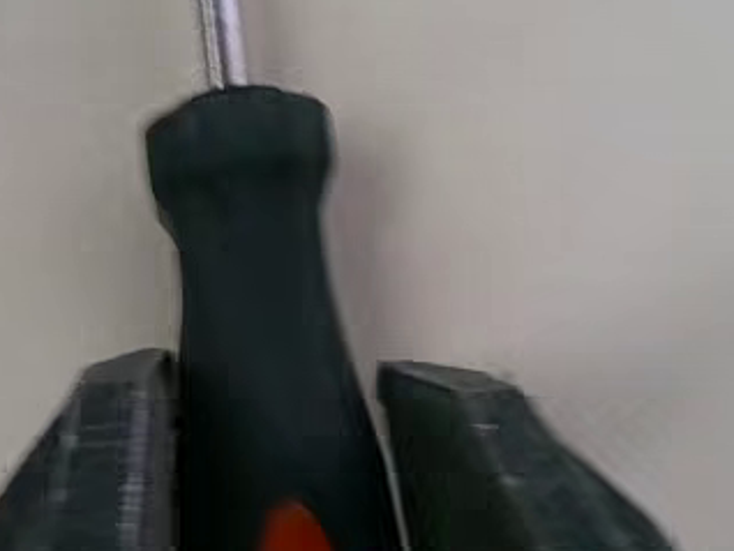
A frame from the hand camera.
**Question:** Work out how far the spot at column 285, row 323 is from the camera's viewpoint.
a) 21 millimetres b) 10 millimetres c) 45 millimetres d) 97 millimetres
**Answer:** d

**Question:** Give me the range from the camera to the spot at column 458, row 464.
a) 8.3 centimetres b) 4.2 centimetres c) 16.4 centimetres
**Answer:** a

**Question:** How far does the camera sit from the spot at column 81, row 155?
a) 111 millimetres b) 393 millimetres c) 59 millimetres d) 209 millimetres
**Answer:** a

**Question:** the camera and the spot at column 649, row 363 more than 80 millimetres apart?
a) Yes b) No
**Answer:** a

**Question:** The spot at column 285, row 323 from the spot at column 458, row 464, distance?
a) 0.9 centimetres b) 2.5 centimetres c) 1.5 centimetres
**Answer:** b

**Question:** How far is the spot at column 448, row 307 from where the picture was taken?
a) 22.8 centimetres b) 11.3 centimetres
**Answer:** b

